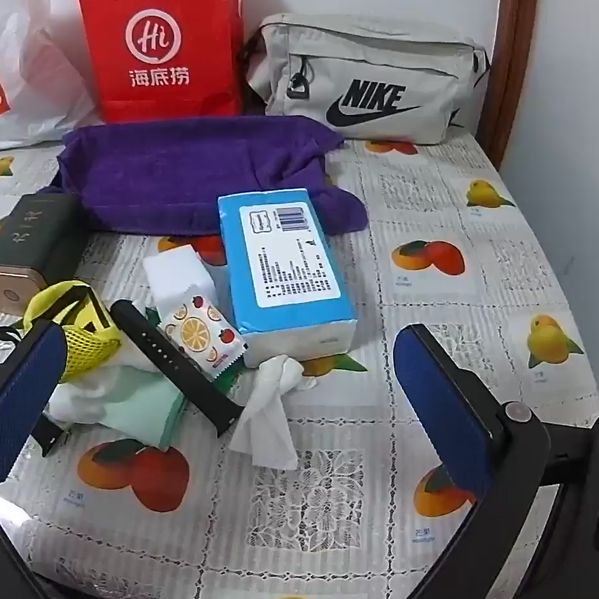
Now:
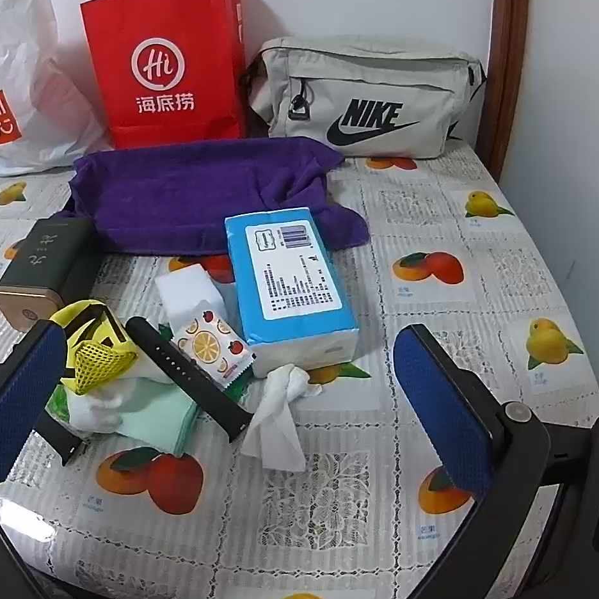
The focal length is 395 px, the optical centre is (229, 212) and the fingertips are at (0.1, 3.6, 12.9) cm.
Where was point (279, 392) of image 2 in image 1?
[271, 384]
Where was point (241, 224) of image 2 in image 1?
[235, 205]
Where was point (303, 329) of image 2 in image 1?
[298, 318]
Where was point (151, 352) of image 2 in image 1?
[137, 339]
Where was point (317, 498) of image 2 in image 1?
[309, 497]
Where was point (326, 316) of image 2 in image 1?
[322, 305]
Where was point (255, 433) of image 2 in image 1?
[244, 428]
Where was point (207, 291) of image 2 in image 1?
[197, 274]
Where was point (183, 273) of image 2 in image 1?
[173, 254]
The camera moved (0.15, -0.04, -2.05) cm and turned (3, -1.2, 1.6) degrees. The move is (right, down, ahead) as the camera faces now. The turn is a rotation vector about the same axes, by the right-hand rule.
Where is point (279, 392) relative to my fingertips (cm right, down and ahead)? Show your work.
In image 1: (271, 384)
Lens distortion: too large to triangulate
Estimated depth ≈ 28.0 cm
Right of the camera ≈ 3.8 cm
Down from the camera ≈ 13.9 cm
Offset = (right, down, depth) - fingertips = (3.8, 13.9, 28.0) - (0.1, 3.6, 12.9) = (3.7, 10.3, 15.1) cm
Between the fingers? no
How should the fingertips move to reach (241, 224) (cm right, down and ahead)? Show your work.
In image 1: (235, 205)
Lens distortion: small
With the camera's turn undone = (235, 205) rotated by (-3, 1.2, -1.6) degrees = (243, 225)
Disparity in x = 243 - 241 = 2 px, too small to triangulate
Estimated depth ≈ 39.0 cm
Right of the camera = (x - centre x) · depth / focal length = (241 - 229) · 39.0 / 395 = 1.2 cm
Down from the camera = (y - centre y) · depth / focal length = (224 - 212) · 39.0 / 395 = 1.2 cm
Offset = (right, down, depth) - fingertips = (1.2, 1.2, 39.0) - (0.1, 3.6, 12.9) = (1.1, -2.4, 26.1) cm
Between the fingers? no
